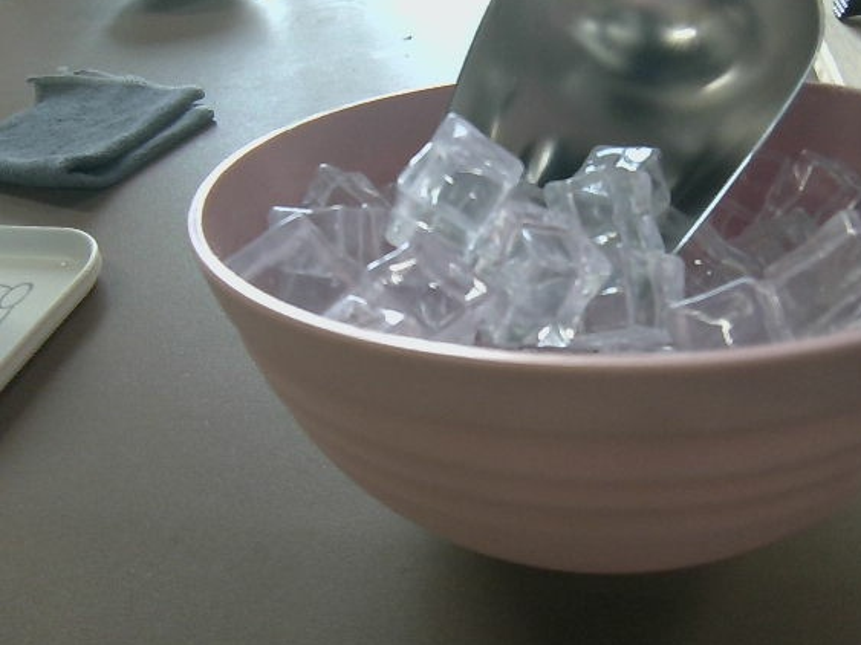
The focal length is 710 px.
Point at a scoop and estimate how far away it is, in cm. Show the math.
Pixel: (688, 74)
Edge pixels: (480, 28), (778, 118)
Span in pixels = sqrt((778 - 480)^2 + (118 - 28)^2) = 311 px
Real span: about 10.0 cm
Depth = focal length * real span / span in pixels = 710 * 10.0 / 311 = 22.8 cm
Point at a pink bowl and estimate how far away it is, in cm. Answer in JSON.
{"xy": [583, 463], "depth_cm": 11.4}
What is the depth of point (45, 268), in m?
0.344
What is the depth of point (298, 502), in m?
0.239
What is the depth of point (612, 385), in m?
0.102
